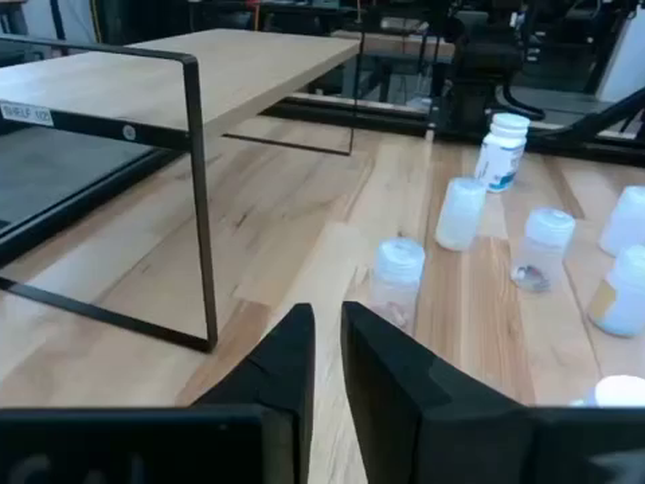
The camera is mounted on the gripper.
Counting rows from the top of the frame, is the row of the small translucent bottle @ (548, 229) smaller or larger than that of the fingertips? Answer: Smaller
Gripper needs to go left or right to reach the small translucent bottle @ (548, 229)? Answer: Right
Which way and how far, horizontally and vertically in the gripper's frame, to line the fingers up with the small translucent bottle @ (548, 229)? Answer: Right 19.2 centimeters, down 4.6 centimeters
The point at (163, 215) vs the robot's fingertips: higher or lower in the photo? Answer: Higher
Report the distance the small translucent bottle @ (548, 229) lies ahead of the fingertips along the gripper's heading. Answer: 22.3 centimeters
